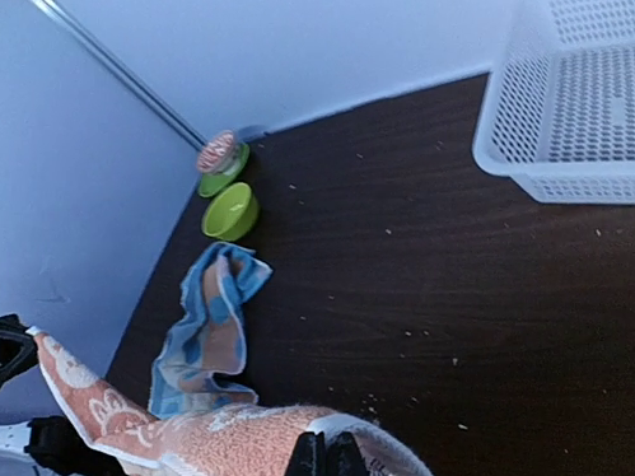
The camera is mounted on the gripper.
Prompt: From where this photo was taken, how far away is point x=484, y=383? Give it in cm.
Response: 37.3 cm

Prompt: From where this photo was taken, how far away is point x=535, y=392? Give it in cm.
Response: 33.8 cm

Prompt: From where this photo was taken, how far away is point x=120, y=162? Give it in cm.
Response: 92.5 cm

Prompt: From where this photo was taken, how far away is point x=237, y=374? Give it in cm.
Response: 57.4 cm

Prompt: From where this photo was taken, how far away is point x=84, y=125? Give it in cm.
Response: 85.7 cm

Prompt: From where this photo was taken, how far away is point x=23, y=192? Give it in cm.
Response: 74.2 cm

